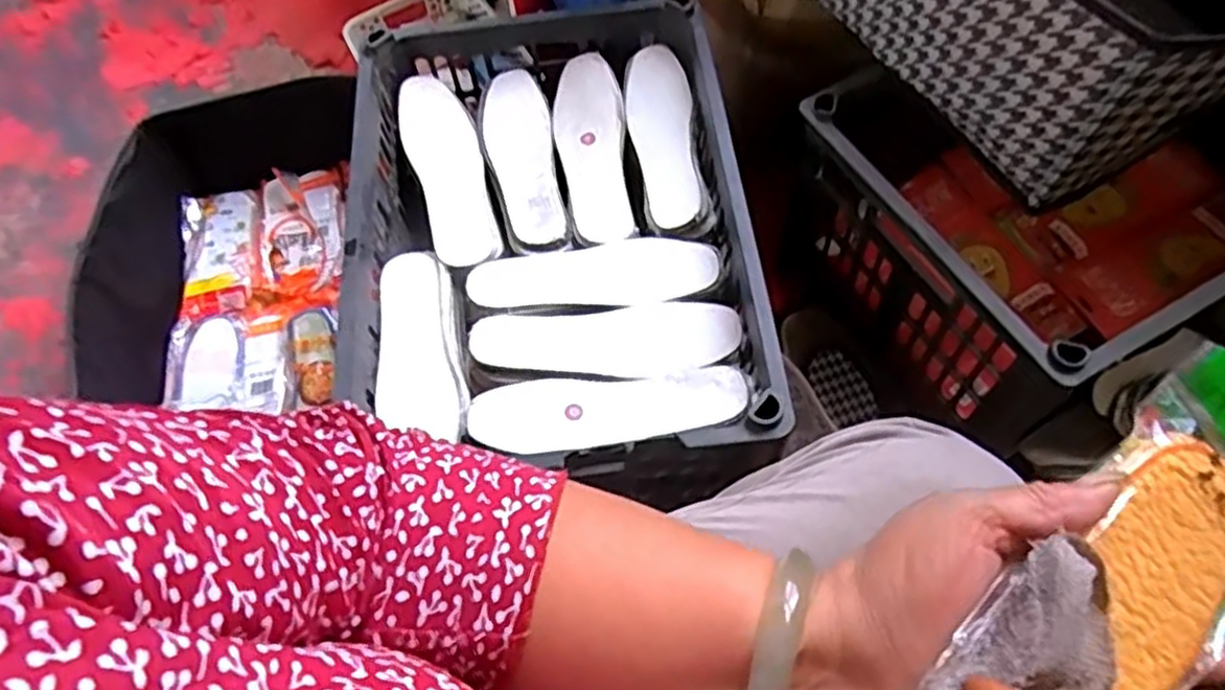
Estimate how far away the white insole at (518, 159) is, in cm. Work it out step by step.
Edge pixels: (507, 70), (537, 251)
Real size ≈ 18.0 cm
Size in the image = sqrt((537 - 507)^2 + (251 - 70)^2) = 183 px
Focal length ≈ 790 px
Depth = focal length * real size / size in the image = 790 * 18.0 / 183 = 77.7 cm
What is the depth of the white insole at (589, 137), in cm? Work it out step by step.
Edge pixels: (579, 54), (602, 244)
Real size ≈ 18.8 cm
Size in the image = sqrt((602 - 579)^2 + (244 - 54)^2) = 191 px
Depth = focal length * real size / size in the image = 790 * 18.8 / 191 = 77.8 cm
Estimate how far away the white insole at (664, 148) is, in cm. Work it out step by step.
Edge pixels: (650, 44), (677, 231)
Real size ≈ 18.5 cm
Size in the image = sqrt((677 - 650)^2 + (231 - 44)^2) = 189 px
Depth = focal length * real size / size in the image = 790 * 18.5 / 189 = 77.3 cm
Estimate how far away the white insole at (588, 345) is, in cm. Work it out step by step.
Edge pixels: (471, 354), (744, 333)
Real size ≈ 23.1 cm
Size in the image = sqrt((744 - 471)^2 + (354 - 333)^2) = 274 px
Depth = focal length * real size / size in the image = 790 * 23.1 / 274 = 66.6 cm
